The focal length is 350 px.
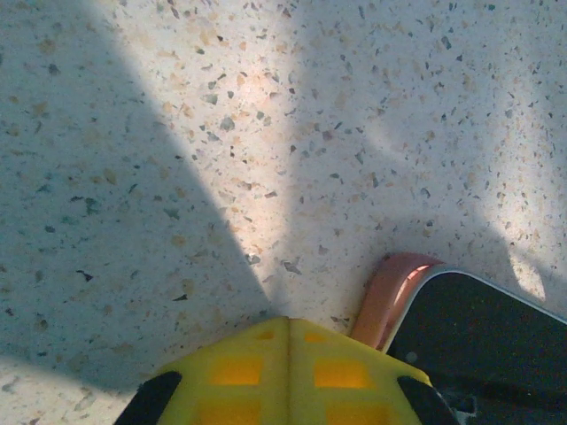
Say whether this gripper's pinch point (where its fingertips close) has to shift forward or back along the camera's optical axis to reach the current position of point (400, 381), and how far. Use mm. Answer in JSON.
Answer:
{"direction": "back", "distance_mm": 31}

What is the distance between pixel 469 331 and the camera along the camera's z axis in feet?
0.353

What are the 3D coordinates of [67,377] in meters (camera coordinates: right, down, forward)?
(-0.047, 0.036, 0.074)

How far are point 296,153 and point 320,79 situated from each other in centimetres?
2.3

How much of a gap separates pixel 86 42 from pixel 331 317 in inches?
3.65

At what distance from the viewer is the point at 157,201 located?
80mm

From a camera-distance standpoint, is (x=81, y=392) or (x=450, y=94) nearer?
(x=81, y=392)

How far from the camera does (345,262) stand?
10.3 centimetres

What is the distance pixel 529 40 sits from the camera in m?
0.135

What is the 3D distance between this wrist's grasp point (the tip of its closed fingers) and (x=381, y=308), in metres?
0.028

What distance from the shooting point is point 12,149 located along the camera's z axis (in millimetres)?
68

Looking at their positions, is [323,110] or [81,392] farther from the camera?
[323,110]

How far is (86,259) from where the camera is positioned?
0.075 metres

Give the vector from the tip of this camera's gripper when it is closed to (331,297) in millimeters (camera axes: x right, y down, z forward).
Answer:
(13, -9, 9)

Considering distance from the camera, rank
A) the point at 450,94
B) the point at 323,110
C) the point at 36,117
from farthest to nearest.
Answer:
the point at 450,94
the point at 323,110
the point at 36,117

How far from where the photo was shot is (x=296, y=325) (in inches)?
3.32

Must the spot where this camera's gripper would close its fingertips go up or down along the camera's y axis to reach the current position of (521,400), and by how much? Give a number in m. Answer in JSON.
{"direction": "down", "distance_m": 0.036}

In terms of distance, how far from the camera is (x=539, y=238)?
143 mm

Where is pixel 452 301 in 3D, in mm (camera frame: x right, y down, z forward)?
(50, 26, 101)

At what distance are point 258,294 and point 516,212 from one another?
4.38 inches

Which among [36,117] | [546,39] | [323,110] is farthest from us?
[546,39]

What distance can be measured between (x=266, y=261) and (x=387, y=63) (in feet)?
0.235

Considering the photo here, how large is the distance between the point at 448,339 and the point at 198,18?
11.3 centimetres

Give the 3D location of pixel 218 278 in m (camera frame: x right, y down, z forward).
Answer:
(-0.016, 0.017, 0.087)

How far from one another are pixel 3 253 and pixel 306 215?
69mm

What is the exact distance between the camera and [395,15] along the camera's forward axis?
10.7cm
